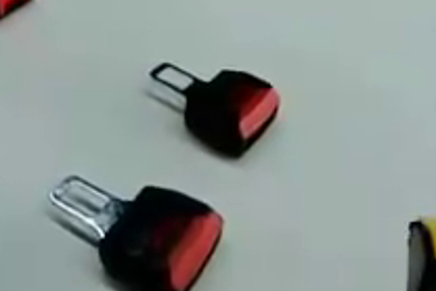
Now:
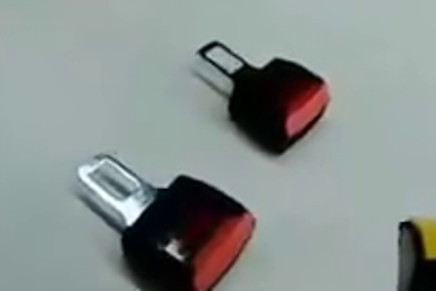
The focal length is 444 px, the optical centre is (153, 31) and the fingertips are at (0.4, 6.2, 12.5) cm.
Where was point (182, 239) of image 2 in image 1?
[155, 243]
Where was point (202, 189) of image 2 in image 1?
[168, 196]
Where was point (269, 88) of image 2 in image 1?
[220, 99]
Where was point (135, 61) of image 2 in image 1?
[90, 90]
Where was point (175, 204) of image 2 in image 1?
[144, 212]
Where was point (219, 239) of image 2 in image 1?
[189, 240]
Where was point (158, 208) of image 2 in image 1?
[128, 218]
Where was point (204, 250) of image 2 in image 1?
[177, 251]
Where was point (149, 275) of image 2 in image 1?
[127, 280]
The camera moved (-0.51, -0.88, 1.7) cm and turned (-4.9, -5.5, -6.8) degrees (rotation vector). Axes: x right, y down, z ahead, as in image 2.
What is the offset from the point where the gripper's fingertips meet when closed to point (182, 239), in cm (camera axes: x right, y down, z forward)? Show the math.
Same point in image 1: (155, 243)
Lens distortion: large, but it mostly cancels out here
With the camera's turn undone = (155, 243) rotated by (4.9, 5.5, 6.8) degrees = (175, 200)
Disparity in y = 200 - 239 = -39 px
Pixels from centre = 200 - 31 = 169 px
Depth = (focal length · move down - pixels from centre · move ahead) / disparity = (444 · (-0.88) - 169 · 1.7) / (-39) = (-390.72 - 287.3) / (-39) = -678.02 / (-39) = 17.4 cm
Right of the camera ≈ 1.2 cm
Down from the camera ≈ 8.9 cm
Offset = (right, down, depth) - fingertips = (1.2, 8.9, 17.4) - (0.4, 6.2, 12.5) = (0.8, 2.7, 4.9) cm
If I closed now, would that point be between the fingertips? no
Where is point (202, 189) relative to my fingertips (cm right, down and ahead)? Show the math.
Same point in image 1: (168, 196)
Lens distortion: small
With the camera's turn undone = (168, 196) rotated by (4.9, 5.5, 6.8) degrees = (193, 158)
Disparity in y = 158 - 189 = -31 px
Pixels from centre = 158 - 31 = 127 px
Depth = (focal length · move down - pixels from centre · move ahead) / disparity = (444 · (-0.88) - 127 · 1.7) / (-31) = (-390.72 - 215.9) / (-31) = -606.62 / (-31) = 19.6 cm
Right of the camera ≈ 2.3 cm
Down from the camera ≈ 7.4 cm
Offset = (right, down, depth) - fingertips = (2.3, 7.4, 19.6) - (0.4, 6.2, 12.5) = (1.9, 1.2, 7.1) cm
If I closed now, would that point be between the fingertips? no
